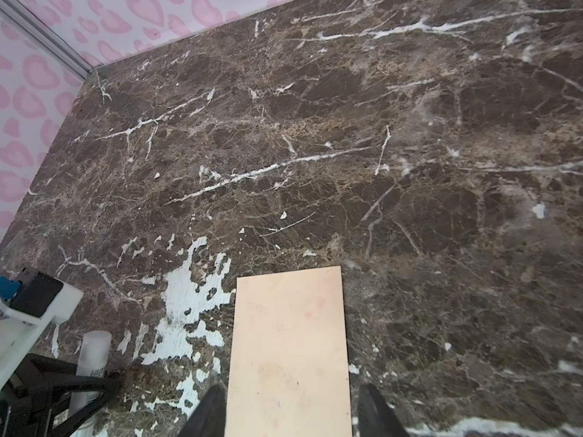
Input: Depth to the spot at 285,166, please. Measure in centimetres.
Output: 34.0
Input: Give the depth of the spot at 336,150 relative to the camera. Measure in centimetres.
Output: 31.9
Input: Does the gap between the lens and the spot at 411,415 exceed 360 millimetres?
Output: nope
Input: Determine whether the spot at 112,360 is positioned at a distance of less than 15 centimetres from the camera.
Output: nope
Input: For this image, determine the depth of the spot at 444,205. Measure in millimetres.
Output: 254
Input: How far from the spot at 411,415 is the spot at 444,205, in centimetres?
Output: 15.4
